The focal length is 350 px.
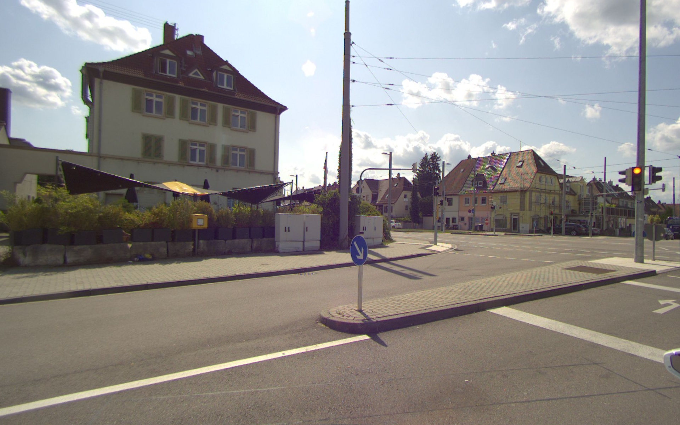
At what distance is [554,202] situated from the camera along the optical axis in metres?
55.8

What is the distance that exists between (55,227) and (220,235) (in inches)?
184

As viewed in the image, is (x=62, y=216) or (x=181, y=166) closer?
(x=62, y=216)

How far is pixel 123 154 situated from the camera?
23.9 metres

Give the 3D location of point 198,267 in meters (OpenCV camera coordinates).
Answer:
(-3.80, 1.33, 9.18)

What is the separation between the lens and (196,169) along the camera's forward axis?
2652 cm

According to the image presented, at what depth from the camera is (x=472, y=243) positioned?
1935cm

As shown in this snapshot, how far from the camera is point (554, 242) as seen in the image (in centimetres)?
1924

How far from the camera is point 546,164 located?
5520 centimetres

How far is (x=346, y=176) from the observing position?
18.5 metres

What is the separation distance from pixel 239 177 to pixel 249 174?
83cm

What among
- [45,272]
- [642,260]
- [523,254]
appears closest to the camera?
[45,272]

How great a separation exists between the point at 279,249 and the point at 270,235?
28.2 inches

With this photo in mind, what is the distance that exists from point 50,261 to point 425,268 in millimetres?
10477

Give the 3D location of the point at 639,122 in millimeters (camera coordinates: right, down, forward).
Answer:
(10172, -3053, 11961)

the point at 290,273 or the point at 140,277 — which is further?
the point at 290,273

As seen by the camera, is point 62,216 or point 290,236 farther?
point 290,236

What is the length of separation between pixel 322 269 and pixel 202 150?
2087cm

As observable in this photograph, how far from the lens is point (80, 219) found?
10086 mm

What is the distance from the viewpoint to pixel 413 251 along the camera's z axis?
14079mm

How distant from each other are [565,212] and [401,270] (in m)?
57.7

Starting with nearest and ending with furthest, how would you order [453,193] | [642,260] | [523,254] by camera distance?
[642,260], [523,254], [453,193]

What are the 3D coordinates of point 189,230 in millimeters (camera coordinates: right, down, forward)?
(-6075, 572, 13831)
